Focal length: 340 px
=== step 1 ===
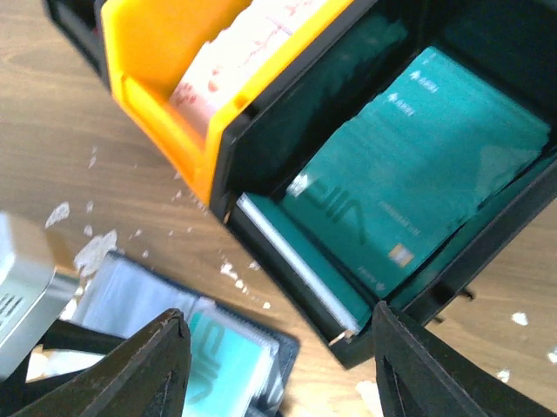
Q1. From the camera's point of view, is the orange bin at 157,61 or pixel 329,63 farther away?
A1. The orange bin at 157,61.

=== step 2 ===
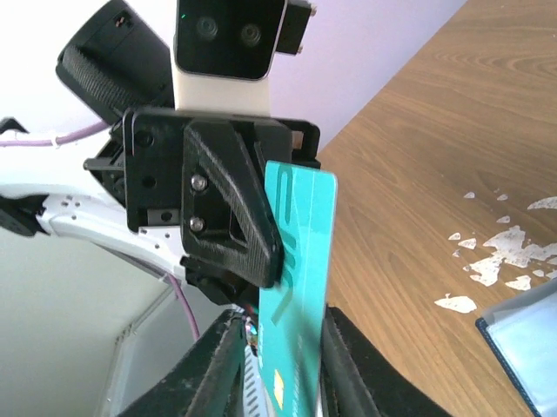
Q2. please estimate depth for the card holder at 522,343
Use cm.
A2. 24.2 cm.

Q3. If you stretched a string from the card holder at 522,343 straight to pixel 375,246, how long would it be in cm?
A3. 19.8 cm.

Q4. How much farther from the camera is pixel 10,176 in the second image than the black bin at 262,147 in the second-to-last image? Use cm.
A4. 18.0 cm.

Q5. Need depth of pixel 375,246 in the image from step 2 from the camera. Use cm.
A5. 42.5 cm.

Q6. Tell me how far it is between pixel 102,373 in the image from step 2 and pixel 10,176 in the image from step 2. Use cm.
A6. 75.0 cm.

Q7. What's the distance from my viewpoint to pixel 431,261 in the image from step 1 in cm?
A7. 18.4 cm.

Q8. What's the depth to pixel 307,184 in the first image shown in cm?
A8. 21.3 cm.

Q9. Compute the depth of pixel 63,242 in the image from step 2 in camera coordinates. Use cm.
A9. 71.4 cm.

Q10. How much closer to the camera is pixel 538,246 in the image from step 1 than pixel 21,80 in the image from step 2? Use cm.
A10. 36.7 cm.

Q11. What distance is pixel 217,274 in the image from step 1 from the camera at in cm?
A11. 23.2 cm.

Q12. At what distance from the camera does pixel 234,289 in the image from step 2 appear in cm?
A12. 44.4 cm.

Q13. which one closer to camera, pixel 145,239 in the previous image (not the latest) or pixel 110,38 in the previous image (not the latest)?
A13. Pixel 110,38 in the previous image (not the latest).

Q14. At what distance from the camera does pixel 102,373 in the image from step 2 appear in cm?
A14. 90.4 cm.

